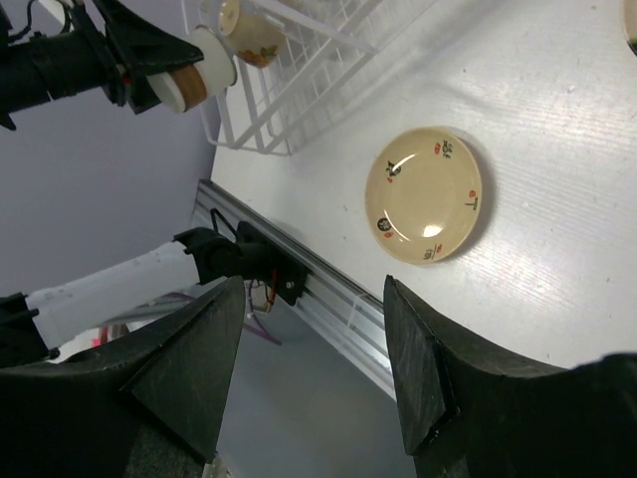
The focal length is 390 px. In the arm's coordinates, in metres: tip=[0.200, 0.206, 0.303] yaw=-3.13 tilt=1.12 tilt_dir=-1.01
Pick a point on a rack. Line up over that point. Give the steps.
Rack: pixel (339, 35)
Spot straight below the gripper: (565, 256)
Gap right in the image ≈ -0.162 m
Gap up in the image ≈ 0.217 m
Image right, in the arm's axes = (cos(yaw), sin(yaw)) = (cos(-3.13), sin(-3.13)) = (-1.000, -0.012)
Image up, in the arm's axes = (-sin(yaw), cos(yaw)) = (0.012, -1.000)
Move = gap right × image right + gap up × image up = -0.162 × (-1.000, -0.012) + 0.217 × (0.012, -1.000) = (0.165, -0.215) m
Goal = tip + move = (0.200, 0.206) + (0.165, -0.215) = (0.365, -0.009) m
Length of the move = √(0.165² + (-0.215)²) = 0.271 m
Already lined up (within 0.02 m)? 0.271 ≥ 0.02, so no
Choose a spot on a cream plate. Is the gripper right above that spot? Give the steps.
Cream plate: pixel (423, 193)
Spot straight below the gripper: (565, 256)
Gap right in the image ≈ -0.143 m
Gap up in the image ≈ 0.068 m
Image right, in the arm's axes = (cos(yaw), sin(yaw)) = (cos(-3.13), sin(-3.13)) = (-1.000, -0.012)
Image up, in the arm's axes = (-sin(yaw), cos(yaw)) = (0.012, -1.000)
Move = gap right × image right + gap up × image up = -0.143 × (-1.000, -0.012) + 0.068 × (0.012, -1.000) = (0.144, -0.066) m
Goal = tip + move = (0.200, 0.206) + (0.144, -0.066) = (0.344, 0.140) m
Length of the move = √(0.144² + (-0.066)²) = 0.158 m
Lined up (within 0.02 m)? 0.158 ≥ 0.02, so no
